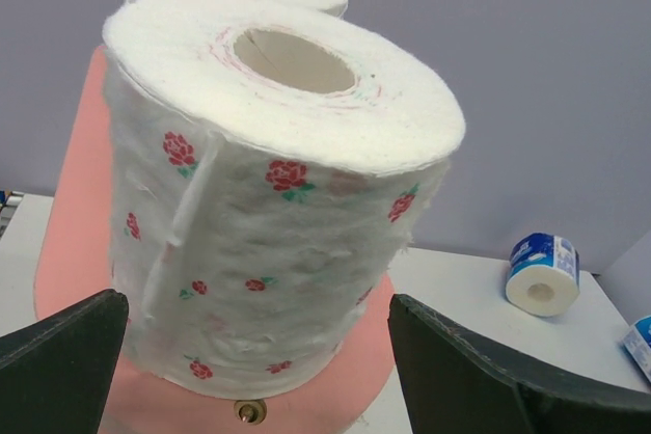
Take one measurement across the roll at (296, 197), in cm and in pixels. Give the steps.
Actual size ≈ 9.1 cm
Endpoints: (113, 197), (430, 197)
Apparent size = 430 − 113 = 317 px
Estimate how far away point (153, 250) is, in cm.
13.2
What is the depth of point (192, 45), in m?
0.123
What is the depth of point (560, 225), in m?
0.851
